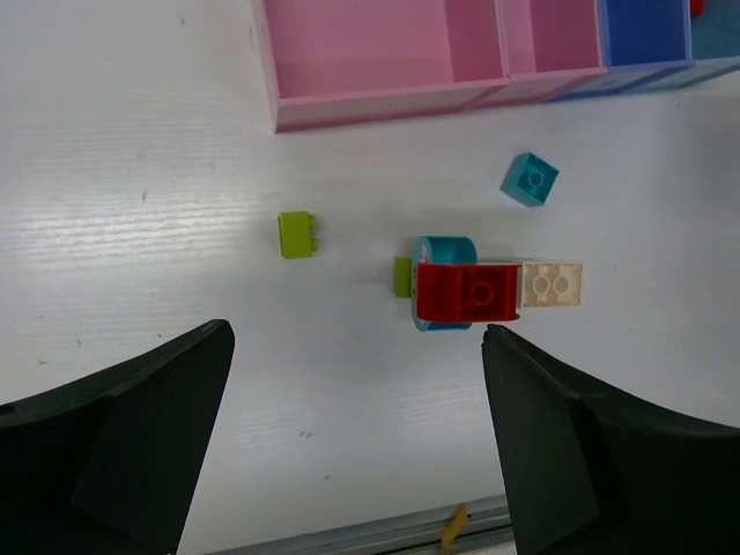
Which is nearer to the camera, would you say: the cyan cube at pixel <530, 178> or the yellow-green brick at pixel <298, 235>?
yellow-green brick
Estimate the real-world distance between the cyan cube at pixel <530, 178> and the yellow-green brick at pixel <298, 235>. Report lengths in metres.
0.196
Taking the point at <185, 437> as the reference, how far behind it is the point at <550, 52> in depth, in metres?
0.238
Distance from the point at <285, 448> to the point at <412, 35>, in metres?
0.330
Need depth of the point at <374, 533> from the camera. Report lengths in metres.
0.377
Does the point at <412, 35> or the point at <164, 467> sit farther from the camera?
point at <412, 35>
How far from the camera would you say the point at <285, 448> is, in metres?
0.351
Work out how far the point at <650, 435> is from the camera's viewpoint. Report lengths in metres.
0.060
